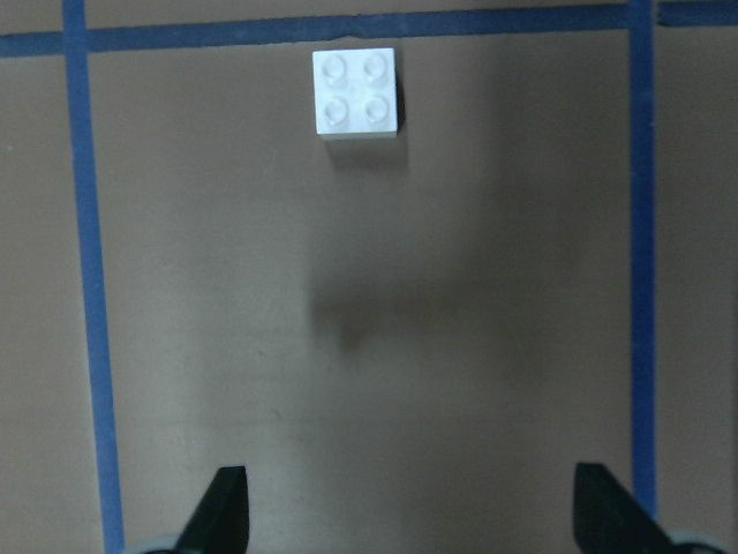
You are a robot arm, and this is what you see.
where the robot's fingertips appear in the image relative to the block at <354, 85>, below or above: below
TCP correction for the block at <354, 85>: 2.0 centimeters to the left, then 12.6 centimeters up
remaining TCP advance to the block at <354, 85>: 6.3 centimeters
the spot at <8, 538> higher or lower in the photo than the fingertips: lower
